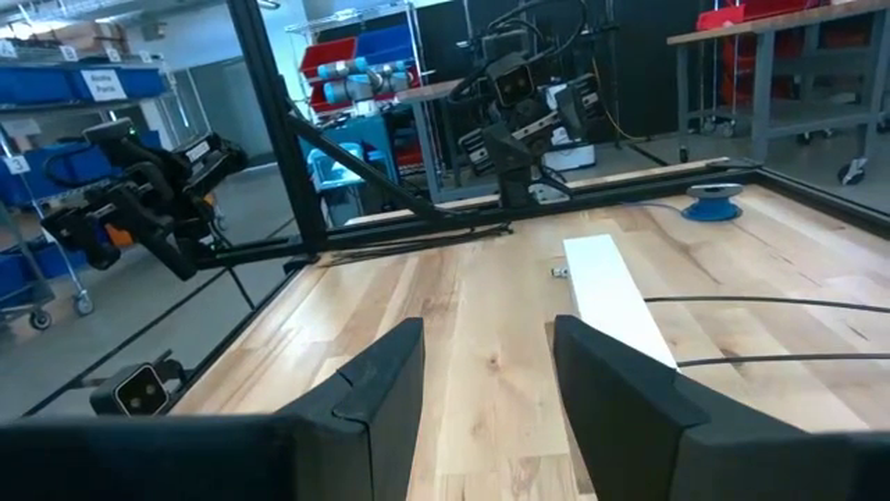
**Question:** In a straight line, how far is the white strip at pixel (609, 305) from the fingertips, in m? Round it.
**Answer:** 0.27 metres.

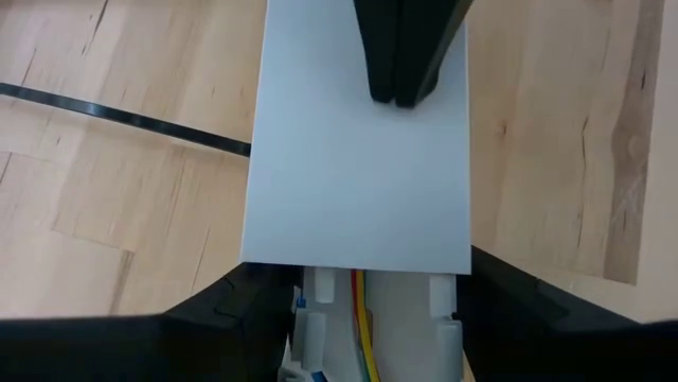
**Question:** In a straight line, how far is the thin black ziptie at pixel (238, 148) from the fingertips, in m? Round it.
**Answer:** 0.06 metres.

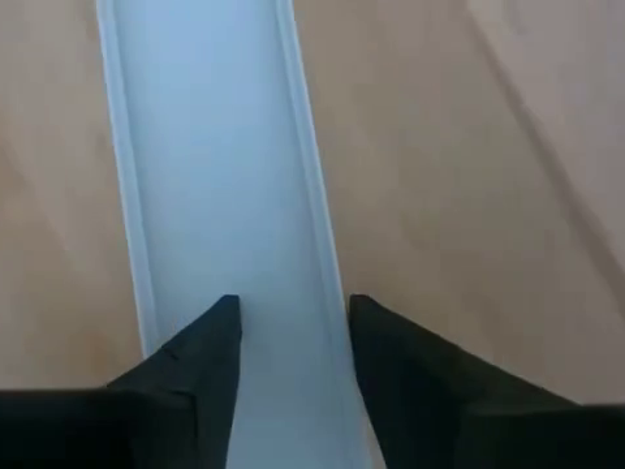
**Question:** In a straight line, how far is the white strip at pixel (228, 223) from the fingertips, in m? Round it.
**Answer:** 0.03 metres.

